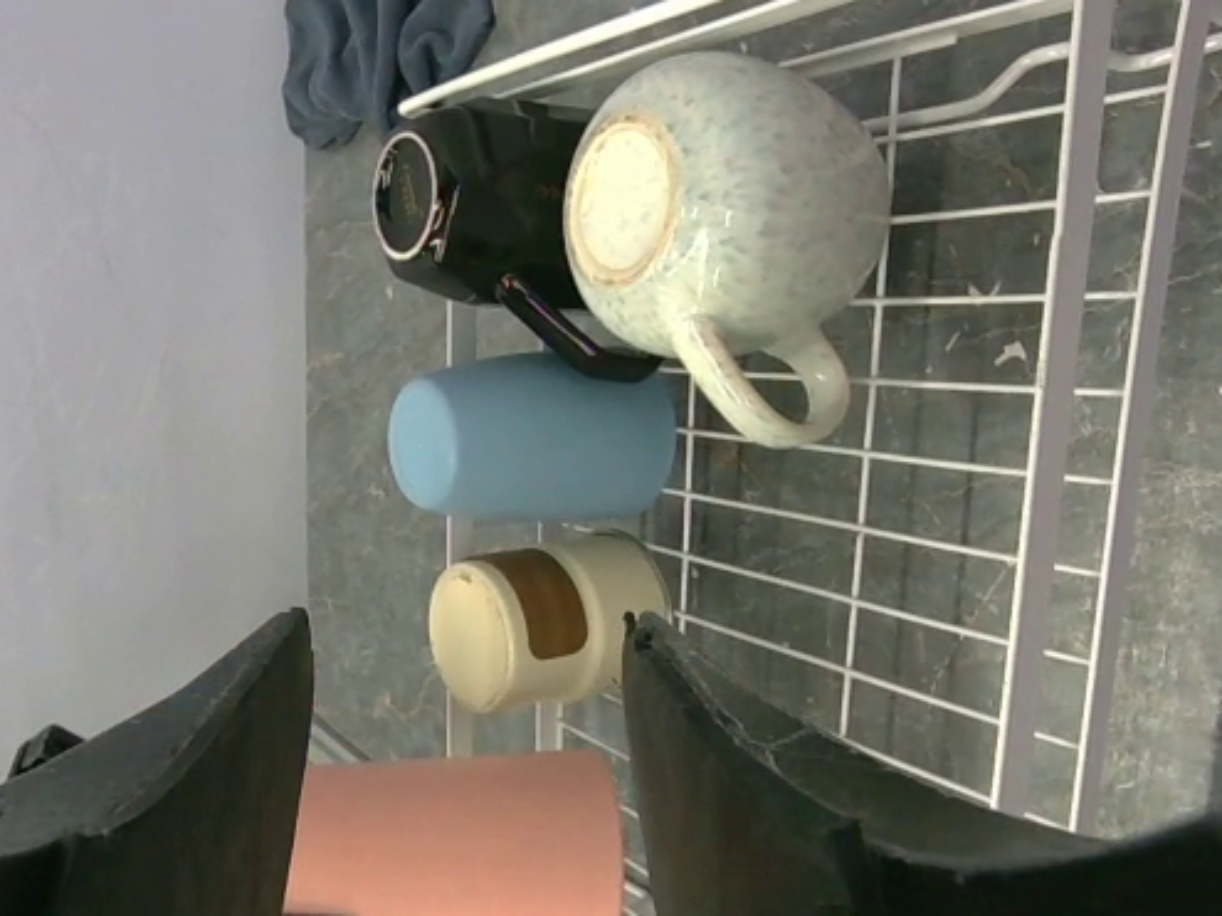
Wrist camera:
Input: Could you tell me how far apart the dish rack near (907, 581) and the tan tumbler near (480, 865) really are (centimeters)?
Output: My estimate is 19.8 centimeters.
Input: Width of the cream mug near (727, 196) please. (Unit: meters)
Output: Close to 0.099 meters.
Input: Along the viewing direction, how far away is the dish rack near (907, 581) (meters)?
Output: 0.376 meters.
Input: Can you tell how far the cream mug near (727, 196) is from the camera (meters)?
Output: 0.277 meters from the camera.
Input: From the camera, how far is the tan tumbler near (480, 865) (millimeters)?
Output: It's roughly 328 millimeters from the lens.
